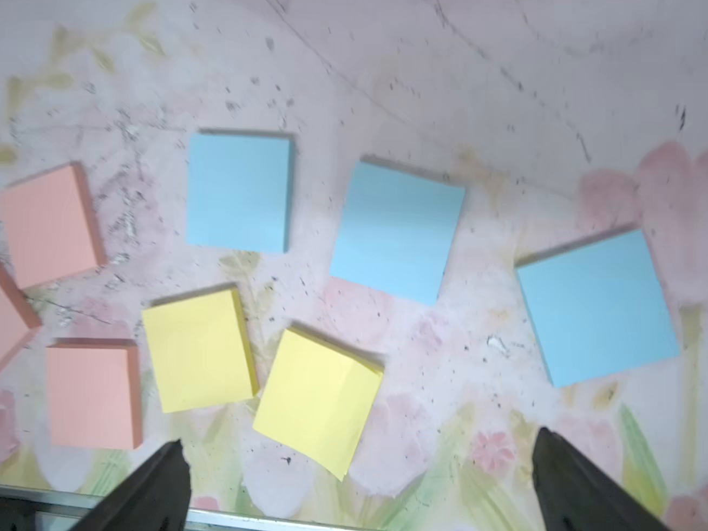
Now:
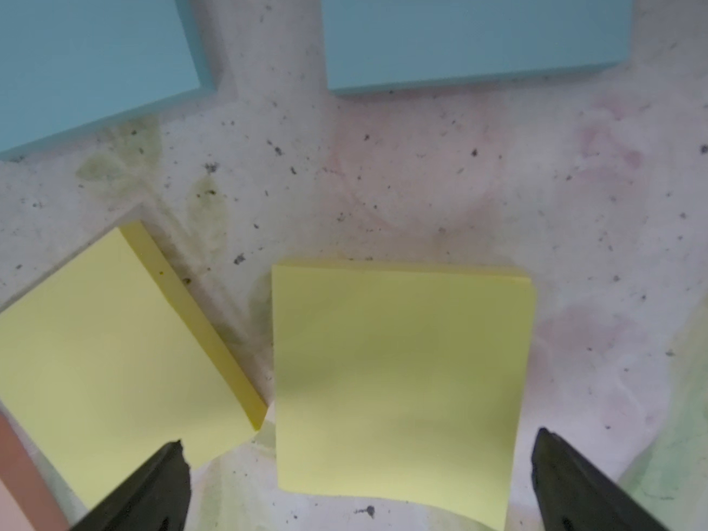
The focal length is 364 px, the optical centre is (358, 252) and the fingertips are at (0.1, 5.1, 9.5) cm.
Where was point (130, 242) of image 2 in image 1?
[232, 297]
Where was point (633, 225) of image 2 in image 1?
[433, 368]
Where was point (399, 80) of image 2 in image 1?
[354, 281]
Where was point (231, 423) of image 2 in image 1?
[243, 389]
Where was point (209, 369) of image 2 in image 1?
[243, 361]
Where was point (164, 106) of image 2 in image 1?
[265, 251]
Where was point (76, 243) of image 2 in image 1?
[206, 285]
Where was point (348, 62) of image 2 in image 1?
[338, 265]
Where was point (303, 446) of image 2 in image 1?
[270, 412]
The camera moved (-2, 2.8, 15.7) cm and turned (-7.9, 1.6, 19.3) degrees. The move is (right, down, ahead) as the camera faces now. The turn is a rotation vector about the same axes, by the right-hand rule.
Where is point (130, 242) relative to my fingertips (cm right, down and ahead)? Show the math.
Same point in image 1: (232, 297)
Lens distortion: small
Without the rotation = (232, 297) rotated by (7.9, -1.6, -19.3) degrees = (236, 288)
Disparity in x = 236 - 130 = 106 px
Pixels from centre = 236 - 358 = -122 px
Depth = (focal length * move right - pixels from centre * move ahead) / disparity = (364 * (-2) - (-122) * 15.7) / 106 = (-728 - (-1915.4)) / 106 = 1187.4 / 106 = 11.2 cm
Right of the camera = (x - centre x) * depth / focal length = (130 - 358) * 11.2 / 364 = -7.0 cm
Down from the camera = (y - centre y) * depth / focal length = (242 - 252) * 11.2 / 364 = -0.3 cm
From the fingertips = (right, down, depth) - fingertips = (-7.0, -0.3, 11.2) - (0.1, 5.1, 9.5) = (-7.1, -5.4, 1.7) cm
Would the fingertips close on that exact spot? no
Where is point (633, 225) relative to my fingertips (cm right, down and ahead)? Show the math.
Same point in image 1: (433, 368)
Lens distortion: small
Without the rotation = (433, 368) rotated by (7.9, -1.6, -19.3) degrees = (445, 287)
Disparity in x = 445 - 633 = -188 px
Pixels from centre = 445 - 358 = 87 px
Depth = (focal length * move right - pixels from centre * move ahead) / disparity = (364 * (-2) - 87 * 15.7) / (-188) = (-728 - 1365.9) / (-188) = -2093.9 / (-188) = 11.1 cm
Right of the camera = (x - centre x) * depth / focal length = (633 - 358) * 11.1 / 364 = 8.4 cm
Down from the camera = (y - centre y) * depth / focal length = (225 - 252) * 11.1 / 364 = -0.8 cm
From the fingertips = (right, down, depth) - fingertips = (8.4, -0.8, 11.1) - (0.1, 5.1, 9.5) = (8.3, -5.9, 1.6) cm
Would the fingertips close on that exact spot? no
